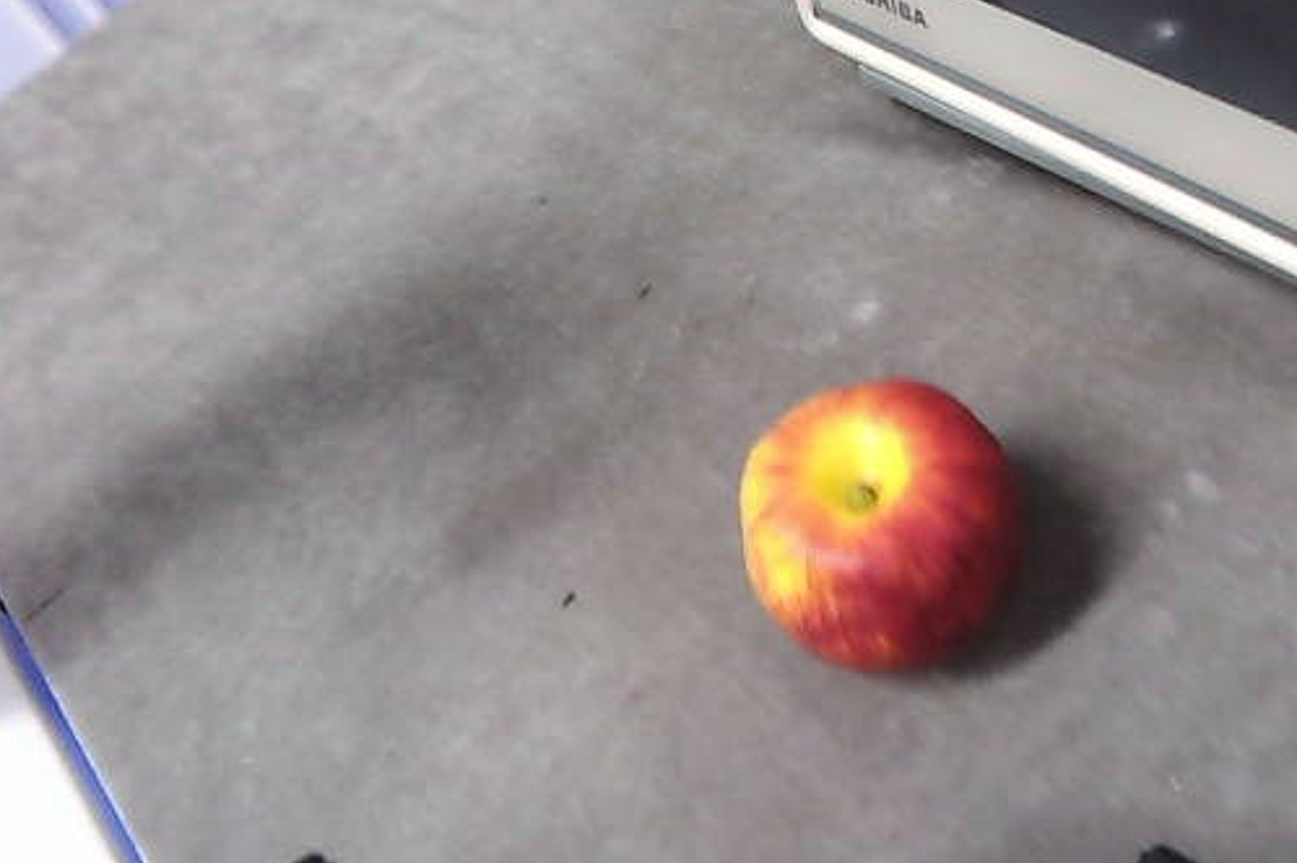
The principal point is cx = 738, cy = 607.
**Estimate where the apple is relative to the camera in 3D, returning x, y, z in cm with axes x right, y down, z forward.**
3.4, -2.8, 28.6

